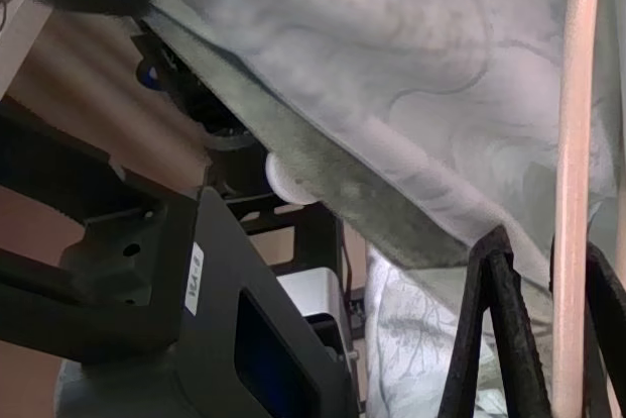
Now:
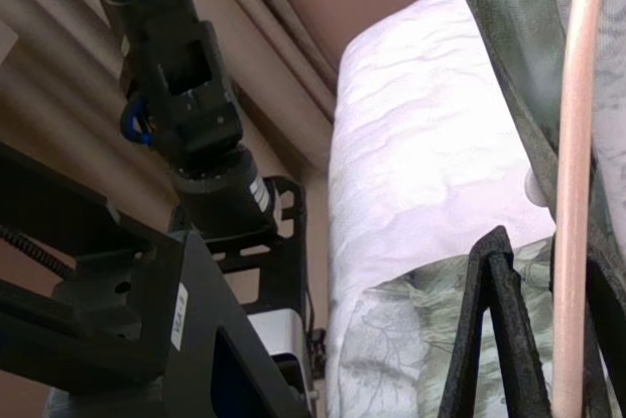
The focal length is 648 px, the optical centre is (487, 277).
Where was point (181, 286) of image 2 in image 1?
[196, 246]
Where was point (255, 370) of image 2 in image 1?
[286, 332]
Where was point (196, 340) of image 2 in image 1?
[214, 304]
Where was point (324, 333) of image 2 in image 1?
[363, 292]
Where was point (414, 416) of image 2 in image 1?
hidden
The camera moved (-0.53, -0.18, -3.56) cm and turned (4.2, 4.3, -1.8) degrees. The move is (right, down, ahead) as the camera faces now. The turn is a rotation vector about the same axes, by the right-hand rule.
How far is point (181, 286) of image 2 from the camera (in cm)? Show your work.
Match in image 1: (196, 246)
Lens distortion: small
Corrected for the turn = (196, 246) rotated by (-4.2, -4.3, 1.8) degrees = (136, 283)
Shift in x = 136 - 181 = -45 px
Pixels from centre = 136 - 487 = -351 px
Depth = (focal length * move right - pixels from centre * move ahead) / shift = (648 * (-0.53) - (-351) * (-3.56)) / (-45) = (-343.44 - 1249.56) / (-45) = -1593 / (-45) = 35.4 cm
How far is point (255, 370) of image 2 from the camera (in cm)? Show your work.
Match in image 1: (286, 332)
Lens distortion: small
Corrected for the turn = (286, 332) rotated by (-4.2, -4.3, 1.8) degrees = (227, 375)
Shift in x = 227 - 255 = -28 px
Pixels from centre = 227 - 487 = -260 px
Depth = (focal length * move right - pixels from centre * move ahead) / shift = (648 * (-0.53) - (-260) * (-3.56)) / (-28) = (-343.44 - 925.6) / (-28) = -1269.04 / (-28) = 45.3 cm
